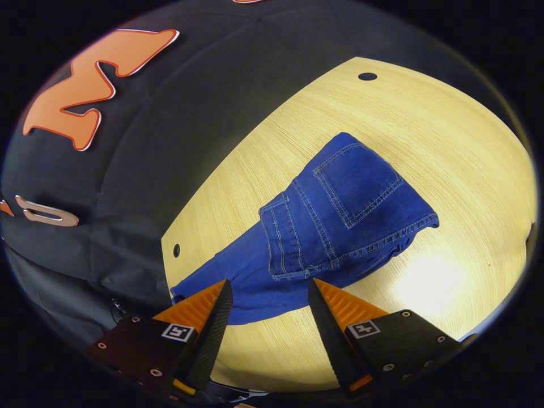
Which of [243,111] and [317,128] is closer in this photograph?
[317,128]

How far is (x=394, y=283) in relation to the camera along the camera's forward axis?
0.171m

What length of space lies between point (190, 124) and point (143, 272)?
0.741 meters

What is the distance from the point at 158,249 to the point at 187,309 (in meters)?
0.745

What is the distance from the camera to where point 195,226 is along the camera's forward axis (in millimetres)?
517

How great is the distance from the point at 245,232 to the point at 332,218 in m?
0.204

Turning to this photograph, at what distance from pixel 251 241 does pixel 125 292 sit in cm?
71.8

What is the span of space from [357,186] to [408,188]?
0.215 feet

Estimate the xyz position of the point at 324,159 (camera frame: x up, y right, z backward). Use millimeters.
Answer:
(74, 77, -250)

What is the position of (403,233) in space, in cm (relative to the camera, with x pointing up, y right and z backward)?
(-3.5, 14.4, -15.6)

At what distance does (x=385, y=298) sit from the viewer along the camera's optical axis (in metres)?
0.169

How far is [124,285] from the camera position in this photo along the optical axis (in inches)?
20.42

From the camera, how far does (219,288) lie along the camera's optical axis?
0.123 m

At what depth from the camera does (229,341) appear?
0.952ft

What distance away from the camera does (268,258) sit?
29.2cm

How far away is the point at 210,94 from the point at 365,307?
1.573 ft

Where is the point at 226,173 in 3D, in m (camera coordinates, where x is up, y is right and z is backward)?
(0.099, -0.128, -0.497)

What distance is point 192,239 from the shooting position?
506 mm

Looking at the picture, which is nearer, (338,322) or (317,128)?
(338,322)

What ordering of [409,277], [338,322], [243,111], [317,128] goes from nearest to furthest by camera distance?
[338,322], [409,277], [317,128], [243,111]

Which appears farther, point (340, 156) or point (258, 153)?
point (258, 153)

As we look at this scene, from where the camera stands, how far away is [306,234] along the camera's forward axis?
9.46 inches

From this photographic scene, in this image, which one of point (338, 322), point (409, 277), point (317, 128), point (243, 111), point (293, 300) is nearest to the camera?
point (338, 322)
